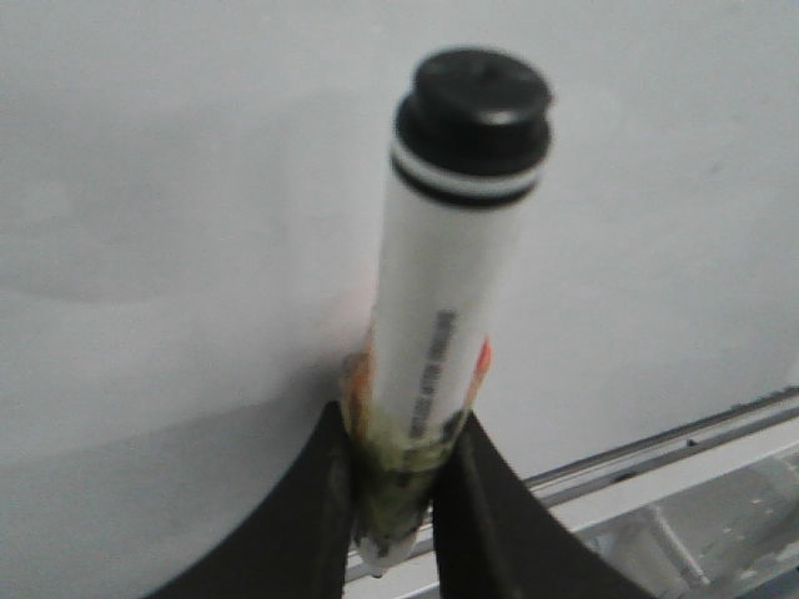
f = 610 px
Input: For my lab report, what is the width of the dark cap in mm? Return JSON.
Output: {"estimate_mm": 13}
